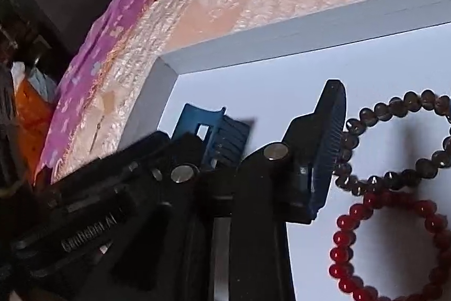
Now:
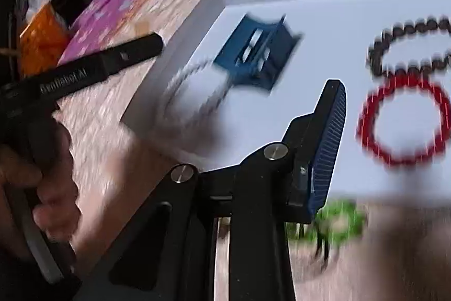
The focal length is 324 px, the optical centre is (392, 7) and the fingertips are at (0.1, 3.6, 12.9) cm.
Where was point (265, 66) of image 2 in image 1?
[219, 161]
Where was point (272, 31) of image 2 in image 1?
[216, 122]
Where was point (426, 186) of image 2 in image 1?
out of view
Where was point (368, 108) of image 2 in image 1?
[340, 233]
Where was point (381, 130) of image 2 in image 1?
[360, 266]
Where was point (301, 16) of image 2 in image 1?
[252, 92]
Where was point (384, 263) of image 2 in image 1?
out of view
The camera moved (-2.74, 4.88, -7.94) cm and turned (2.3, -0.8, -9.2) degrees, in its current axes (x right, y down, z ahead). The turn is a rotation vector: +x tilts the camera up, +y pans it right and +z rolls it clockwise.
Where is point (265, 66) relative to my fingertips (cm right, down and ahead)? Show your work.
Same point in image 1: (219, 161)
Lens distortion: too large to triangulate
Depth ≈ 24.4 cm
Right of the camera ≈ -10.3 cm
Down from the camera ≈ 4.7 cm
Offset = (right, down, depth) − fingertips = (-10.3, 4.7, 24.4) − (0.1, 3.6, 12.9) = (-10.4, 1.1, 11.5) cm
Between the fingers? no
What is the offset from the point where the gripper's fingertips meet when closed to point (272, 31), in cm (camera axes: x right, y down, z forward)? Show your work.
Same point in image 1: (216, 122)
Lens distortion: too large to triangulate
Depth ≈ 26.3 cm
Right of the camera ≈ -10.3 cm
Down from the camera ≈ 2.0 cm
Offset = (right, down, depth) − fingertips = (-10.3, 2.0, 26.3) − (0.1, 3.6, 12.9) = (-10.4, -1.6, 13.4) cm
Between the fingers? no
